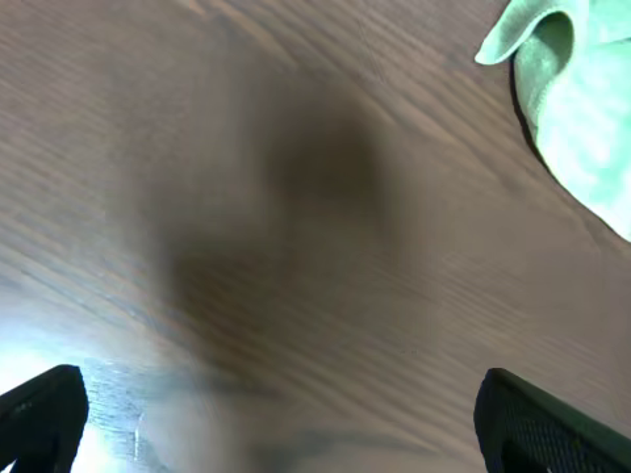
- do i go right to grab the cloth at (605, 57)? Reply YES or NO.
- YES.
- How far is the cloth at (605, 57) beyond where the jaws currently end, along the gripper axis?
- Around 29.6 cm.
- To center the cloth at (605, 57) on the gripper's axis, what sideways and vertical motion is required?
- Right: 26.1 cm, then up: 5.3 cm.
